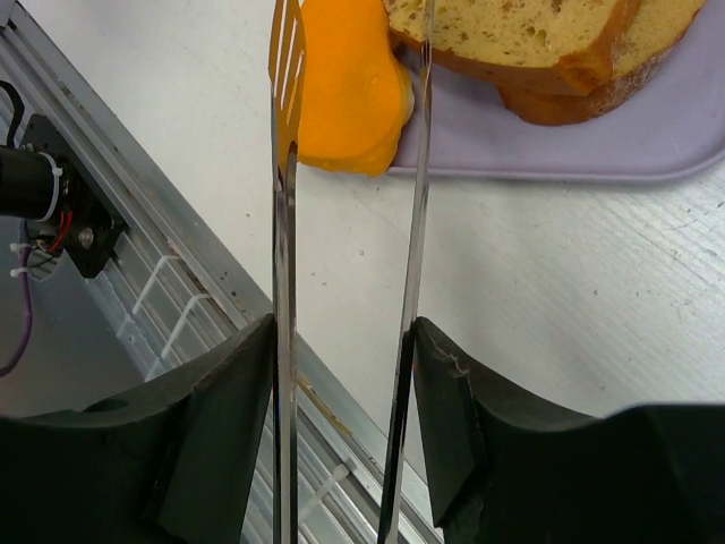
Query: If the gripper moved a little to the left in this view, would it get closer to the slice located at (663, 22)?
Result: no
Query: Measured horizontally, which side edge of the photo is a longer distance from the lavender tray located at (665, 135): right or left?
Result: left
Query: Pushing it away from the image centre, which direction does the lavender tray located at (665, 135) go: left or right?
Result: right
